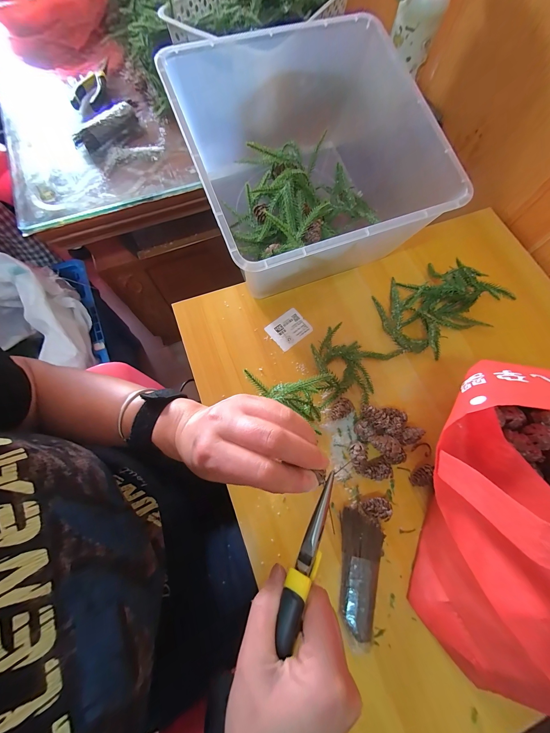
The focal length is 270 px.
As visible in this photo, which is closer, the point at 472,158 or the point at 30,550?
the point at 30,550

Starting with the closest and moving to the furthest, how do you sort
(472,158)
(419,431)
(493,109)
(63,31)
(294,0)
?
(419,431) < (294,0) < (493,109) < (472,158) < (63,31)

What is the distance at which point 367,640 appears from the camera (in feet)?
0.875

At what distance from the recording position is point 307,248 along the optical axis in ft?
0.916

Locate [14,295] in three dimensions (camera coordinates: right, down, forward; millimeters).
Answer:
(-611, -167, 623)

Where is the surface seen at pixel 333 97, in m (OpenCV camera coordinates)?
(0.092, -0.427, 0.423)

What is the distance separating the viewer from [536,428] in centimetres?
25.0

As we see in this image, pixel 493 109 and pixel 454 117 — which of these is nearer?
pixel 493 109

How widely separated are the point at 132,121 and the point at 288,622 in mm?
734

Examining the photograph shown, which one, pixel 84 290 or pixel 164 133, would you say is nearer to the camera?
pixel 164 133

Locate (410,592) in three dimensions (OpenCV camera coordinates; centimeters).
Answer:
(14.9, 24.9, 29.6)

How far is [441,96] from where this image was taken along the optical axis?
1.773 ft

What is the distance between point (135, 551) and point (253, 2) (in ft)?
2.439

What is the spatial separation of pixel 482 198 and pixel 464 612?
651 mm

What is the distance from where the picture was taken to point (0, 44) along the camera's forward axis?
562 millimetres

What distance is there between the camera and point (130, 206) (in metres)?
0.442

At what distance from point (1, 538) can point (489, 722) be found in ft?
1.529

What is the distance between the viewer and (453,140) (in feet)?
1.788

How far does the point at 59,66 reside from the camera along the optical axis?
59.9 cm

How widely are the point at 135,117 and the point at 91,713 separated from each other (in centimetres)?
74.3

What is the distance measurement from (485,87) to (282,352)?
0.586 m

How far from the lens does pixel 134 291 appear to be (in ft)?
2.120

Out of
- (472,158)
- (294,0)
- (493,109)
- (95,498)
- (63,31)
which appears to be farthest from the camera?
(63,31)
